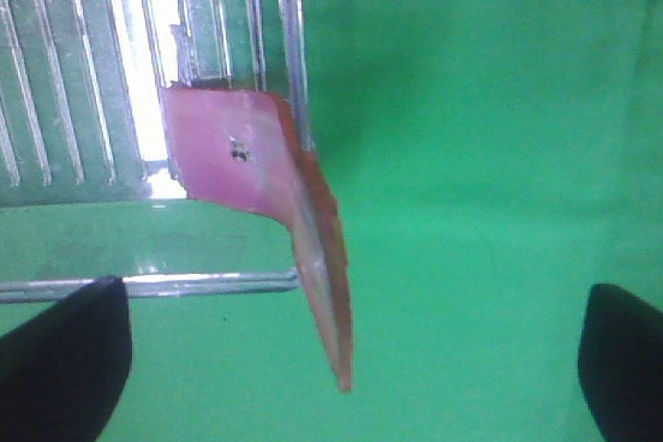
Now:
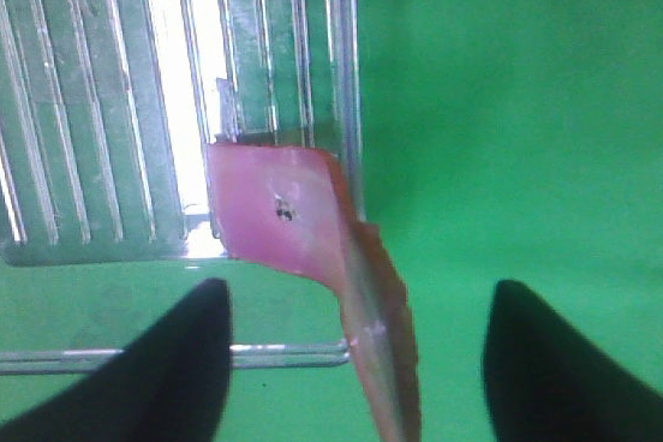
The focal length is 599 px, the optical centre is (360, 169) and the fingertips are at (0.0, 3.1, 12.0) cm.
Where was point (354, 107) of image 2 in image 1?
[299, 50]
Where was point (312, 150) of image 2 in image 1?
[264, 94]
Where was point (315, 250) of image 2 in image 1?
[268, 189]
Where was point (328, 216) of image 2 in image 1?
[280, 157]
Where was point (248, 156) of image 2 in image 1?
[202, 100]
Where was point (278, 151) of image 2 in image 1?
[231, 95]
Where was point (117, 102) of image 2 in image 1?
[73, 47]
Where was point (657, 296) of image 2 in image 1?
[585, 231]
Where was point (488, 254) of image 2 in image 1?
[431, 193]
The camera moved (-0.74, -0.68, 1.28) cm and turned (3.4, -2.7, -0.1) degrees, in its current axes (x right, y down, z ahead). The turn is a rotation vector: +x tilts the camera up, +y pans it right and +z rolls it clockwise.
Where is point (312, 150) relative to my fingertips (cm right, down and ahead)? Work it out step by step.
In image 1: (264, 94)
Lens distortion: small
With the camera's turn undone = (264, 94) rotated by (-3.4, 2.7, 0.1) degrees = (293, 130)
Disparity in y = 130 - 150 = -20 px
Pixels from centre = 130 - 169 = -39 px
Depth = (focal length · move down - pixels from centre · move ahead) / disparity = (599 · (-0.68) - (-39) · 1.28) / (-20) = (-407.32 - (-49.92)) / (-20) = -357.4 / (-20) = 17.9 cm
Right of the camera = (x - centre x) · depth / focal length = (312 - 360) · 17.9 / 599 = -1.4 cm
Down from the camera = (y - centre y) · depth / focal length = (150 - 169) · 17.9 / 599 = -0.6 cm
From the fingertips = (right, down, depth) - fingertips = (-1.4, -0.6, 17.9) - (0.0, 3.1, 12.0) = (-1.4, -3.7, 5.9) cm
Between the fingers? no
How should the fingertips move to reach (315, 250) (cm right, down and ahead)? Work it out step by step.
In image 1: (268, 189)
Lens distortion: small
With the camera's turn undone = (268, 189) rotated by (-3.4, 2.7, 0.1) degrees = (296, 224)
Disparity in y = 224 - 250 = -26 px
Pixels from centre = 224 - 169 = 55 px
Depth = (focal length · move down - pixels from centre · move ahead) / disparity = (599 · (-0.68) - 55 · 1.28) / (-26) = (-407.32 - 70.4) / (-26) = -477.72 / (-26) = 18.4 cm
Right of the camera = (x - centre x) · depth / focal length = (315 - 360) · 18.4 / 599 = -1.4 cm
Down from the camera = (y - centre y) · depth / focal length = (250 - 169) · 18.4 / 599 = 2.5 cm
From the fingertips = (right, down, depth) - fingertips = (-1.4, 2.5, 18.4) - (0.0, 3.1, 12.0) = (-1.4, -0.6, 6.4) cm
Between the fingers? no
